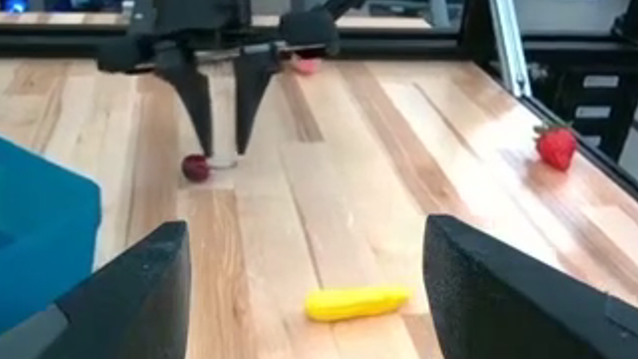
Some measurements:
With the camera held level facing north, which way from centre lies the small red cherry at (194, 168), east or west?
west
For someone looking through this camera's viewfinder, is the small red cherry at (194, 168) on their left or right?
left
